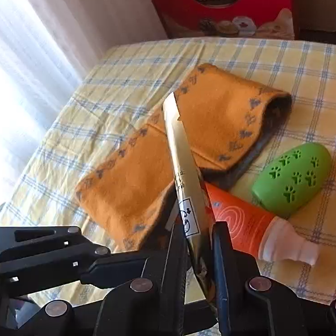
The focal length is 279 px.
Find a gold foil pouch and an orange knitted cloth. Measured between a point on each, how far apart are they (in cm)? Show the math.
Gold foil pouch: at (180, 149), depth ≈ 12.1 cm
Orange knitted cloth: at (218, 112), depth ≈ 27.8 cm
Difference in the image plane ≈ 5.1 cm
Depth difference = 27.8 - 12.1 = 15.7 cm
Total distance = sqrt(difference in the image plane^2 + depth difference^2) = sqrt(5.1^2 + 15.7^2) = 16.5 cm
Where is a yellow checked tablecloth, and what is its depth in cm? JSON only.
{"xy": [295, 63], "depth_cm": 30.5}
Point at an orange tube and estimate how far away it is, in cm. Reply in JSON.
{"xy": [241, 221], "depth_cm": 19.2}
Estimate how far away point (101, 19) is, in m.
0.473
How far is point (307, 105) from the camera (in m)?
0.269
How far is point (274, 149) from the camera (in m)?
0.251
